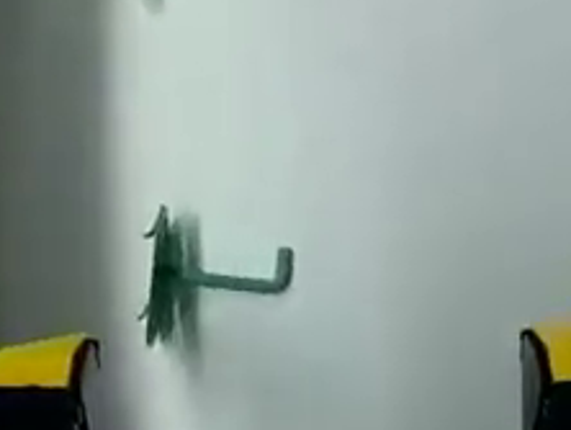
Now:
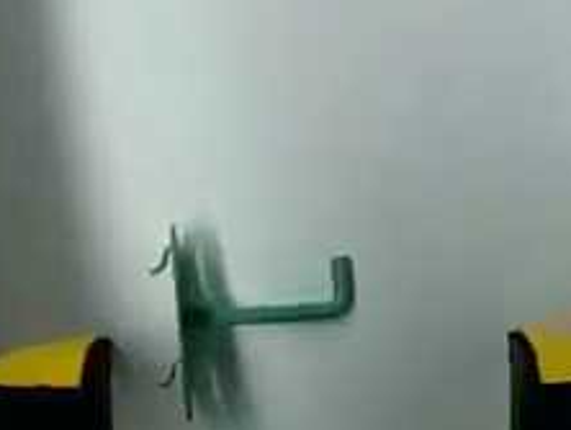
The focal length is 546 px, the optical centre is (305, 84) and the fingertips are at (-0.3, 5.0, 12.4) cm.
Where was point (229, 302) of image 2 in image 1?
[198, 268]
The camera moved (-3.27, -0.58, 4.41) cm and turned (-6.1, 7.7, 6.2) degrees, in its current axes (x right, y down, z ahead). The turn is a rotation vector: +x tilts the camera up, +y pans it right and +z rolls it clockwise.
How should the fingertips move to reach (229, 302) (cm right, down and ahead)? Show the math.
Match in image 1: (198, 268)
Lens distortion: noticeable, but triangulation still works here
Corrected for the turn = (198, 268) rotated by (6.1, -7.7, -6.2) degrees = (142, 225)
Disparity in x = 142 - 229 = -87 px
Pixels from centre = 142 - 305 = -163 px
Depth = (focal length × move right - pixels from centre × move ahead) / disparity = (546 × (-3.27) - (-163) × 4.41) / (-87) = (-1785.42 - (-718.83)) / (-87) = -1066.59 / (-87) = 12.3 cm
Right of the camera ≈ -1.8 cm
Down from the camera ≈ 5.2 cm
Offset = (right, down, depth) - fingertips = (-1.8, 5.2, 12.3) - (-0.3, 5.0, 12.4) = (-1.5, 0.2, -0.1) cm
Between the fingers? yes
